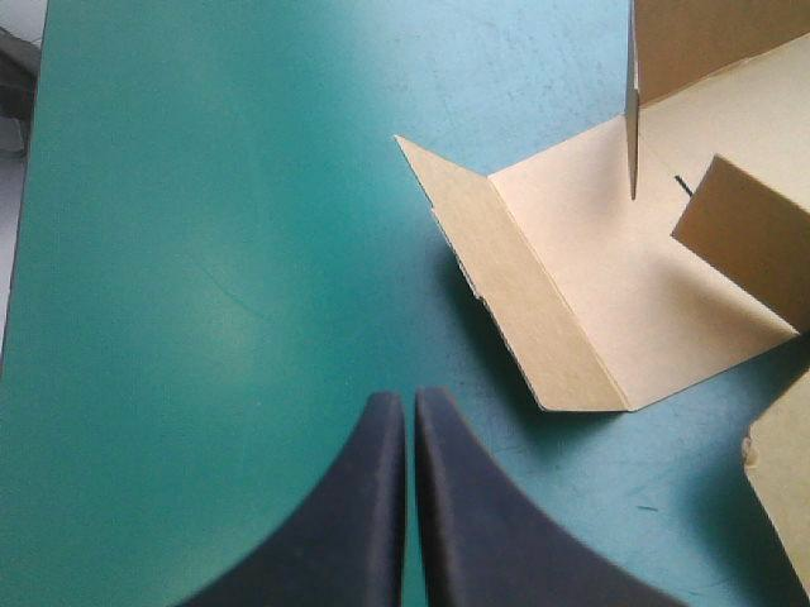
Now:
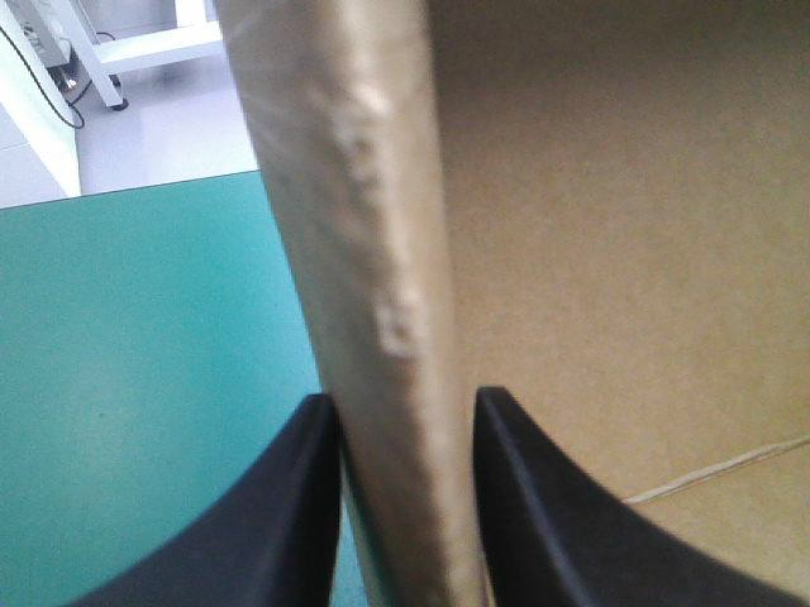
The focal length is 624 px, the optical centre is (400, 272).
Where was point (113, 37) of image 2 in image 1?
out of view
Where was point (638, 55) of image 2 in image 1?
out of view
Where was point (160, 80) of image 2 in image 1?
out of view
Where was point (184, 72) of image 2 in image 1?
out of view
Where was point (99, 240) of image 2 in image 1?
out of view
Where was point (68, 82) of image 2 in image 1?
out of view
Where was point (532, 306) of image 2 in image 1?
out of view
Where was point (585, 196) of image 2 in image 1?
out of view
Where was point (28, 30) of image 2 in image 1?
out of view
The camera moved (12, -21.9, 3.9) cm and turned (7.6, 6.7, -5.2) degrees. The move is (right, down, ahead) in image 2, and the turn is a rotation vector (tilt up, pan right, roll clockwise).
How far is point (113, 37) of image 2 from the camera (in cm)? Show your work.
Match in image 1: out of view, so can't triangulate
Depth by eye ~ 210.6 cm
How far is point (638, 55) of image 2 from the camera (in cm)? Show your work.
Match in image 1: out of view, so can't triangulate
Depth by eye ~ 16.2 cm
